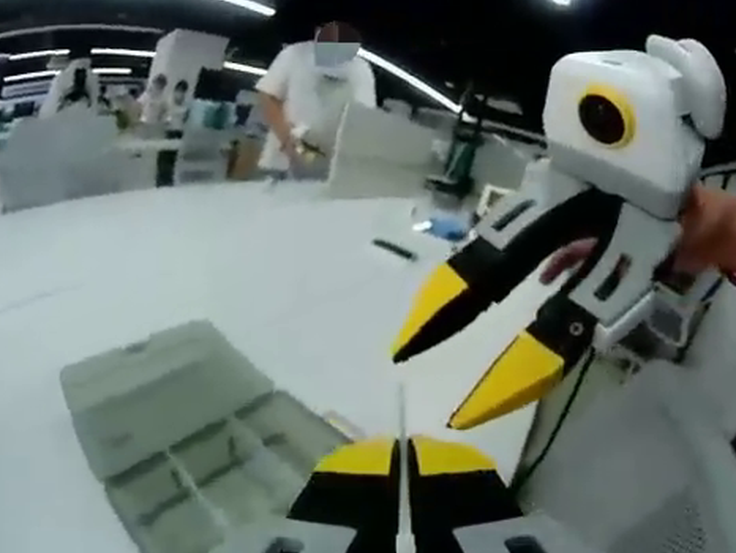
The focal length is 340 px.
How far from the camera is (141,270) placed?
1.457 ft

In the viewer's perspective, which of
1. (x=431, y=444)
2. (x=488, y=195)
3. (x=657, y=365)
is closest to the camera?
(x=431, y=444)

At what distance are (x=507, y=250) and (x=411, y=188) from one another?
1560mm

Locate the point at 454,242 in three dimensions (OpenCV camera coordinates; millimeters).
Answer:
(257, -103, 982)

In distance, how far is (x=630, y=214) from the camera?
11.7cm

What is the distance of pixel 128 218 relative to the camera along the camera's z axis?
63.5 cm

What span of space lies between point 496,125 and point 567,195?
547.4cm

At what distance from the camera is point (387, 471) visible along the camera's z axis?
0.080m

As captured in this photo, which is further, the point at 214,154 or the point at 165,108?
the point at 165,108

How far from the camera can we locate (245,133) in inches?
142.63

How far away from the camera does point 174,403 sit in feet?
0.708

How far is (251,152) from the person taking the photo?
368.4 cm

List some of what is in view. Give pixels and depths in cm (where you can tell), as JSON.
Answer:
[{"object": "open fixture", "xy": [195, 438], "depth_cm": 18.6}, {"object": "clear divider", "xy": [401, 416]}]

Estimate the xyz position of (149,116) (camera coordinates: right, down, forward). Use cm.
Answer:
(-264.1, -190.9, 302.3)

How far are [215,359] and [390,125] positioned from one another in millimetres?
1254

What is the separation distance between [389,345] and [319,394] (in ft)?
0.429

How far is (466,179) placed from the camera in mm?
2039

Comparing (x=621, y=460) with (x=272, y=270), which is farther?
(x=272, y=270)
